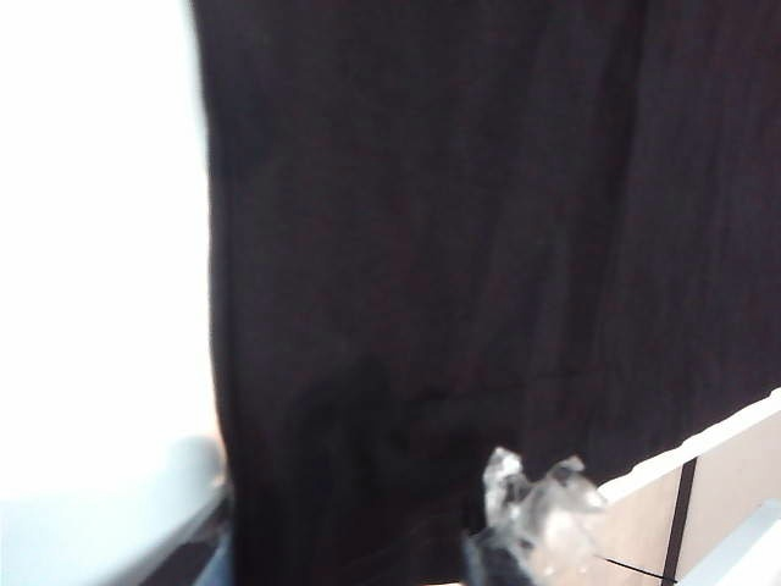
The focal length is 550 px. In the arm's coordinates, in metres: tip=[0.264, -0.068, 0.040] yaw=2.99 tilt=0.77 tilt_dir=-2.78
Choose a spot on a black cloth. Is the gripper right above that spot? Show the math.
Black cloth: at (497, 213)
Spot straight below the gripper: (300, 480)
Offset right in the picture ≈ 0.055 m
Offset up in the picture ≈ 0.051 m
Picture right, in the arm's axes = (cos(yaw), sin(yaw)) = (cos(2.99), sin(2.99)) = (-0.989, 0.151)
Picture up, in the arm's axes = (-sin(yaw), cos(yaw)) = (-0.151, -0.989)
Move = offset right * picture right + offset up * picture up = 0.055 * (-0.989, 0.151) + 0.051 * (-0.151, -0.989) = (-0.062, -0.042) m
Goal = tip + move = (0.264, -0.068) + (-0.062, -0.042) = (0.202, -0.110) m
Distance to move = sqrt((-0.062)^2 + (-0.042)^2) = 0.075 m
Lined up (within 0.02 m)? 0.075 >= 0.02, so no
